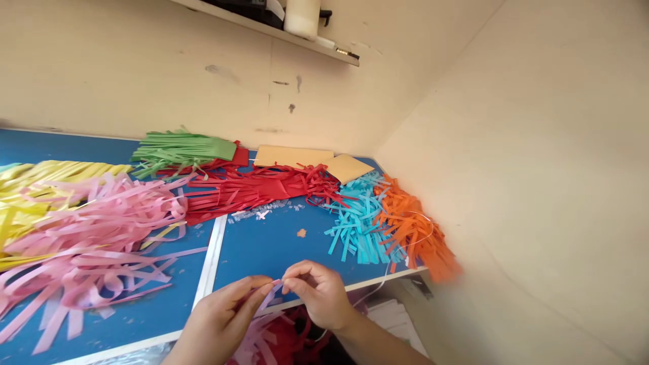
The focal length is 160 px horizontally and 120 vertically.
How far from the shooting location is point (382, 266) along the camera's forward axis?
1.248 feet

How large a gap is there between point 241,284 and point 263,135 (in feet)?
1.83

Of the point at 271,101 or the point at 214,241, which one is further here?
the point at 271,101

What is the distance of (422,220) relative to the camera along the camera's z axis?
1.531 feet

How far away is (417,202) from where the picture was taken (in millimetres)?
569

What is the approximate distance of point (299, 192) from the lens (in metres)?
0.48

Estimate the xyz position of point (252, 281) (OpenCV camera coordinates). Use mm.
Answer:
(-97, 168, 204)

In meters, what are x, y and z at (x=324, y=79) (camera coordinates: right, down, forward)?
(-0.010, -0.380, 0.444)

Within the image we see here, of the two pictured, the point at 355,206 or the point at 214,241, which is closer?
the point at 214,241

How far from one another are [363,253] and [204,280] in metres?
0.32

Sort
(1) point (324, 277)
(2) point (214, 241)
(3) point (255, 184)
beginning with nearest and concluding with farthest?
(1) point (324, 277) → (2) point (214, 241) → (3) point (255, 184)

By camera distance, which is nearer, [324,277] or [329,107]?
[324,277]

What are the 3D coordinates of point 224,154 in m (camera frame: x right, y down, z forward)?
(-0.321, -0.112, 0.494)

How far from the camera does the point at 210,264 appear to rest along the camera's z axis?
0.978 feet

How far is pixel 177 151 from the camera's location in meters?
0.43

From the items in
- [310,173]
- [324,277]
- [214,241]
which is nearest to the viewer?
[324,277]

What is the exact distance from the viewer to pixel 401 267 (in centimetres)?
39.5

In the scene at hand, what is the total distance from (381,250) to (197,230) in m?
0.43

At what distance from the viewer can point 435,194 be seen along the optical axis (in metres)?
0.63

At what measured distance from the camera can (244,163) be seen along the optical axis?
527mm

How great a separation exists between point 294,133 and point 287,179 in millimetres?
240

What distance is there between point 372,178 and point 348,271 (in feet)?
1.26

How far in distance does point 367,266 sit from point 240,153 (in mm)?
585
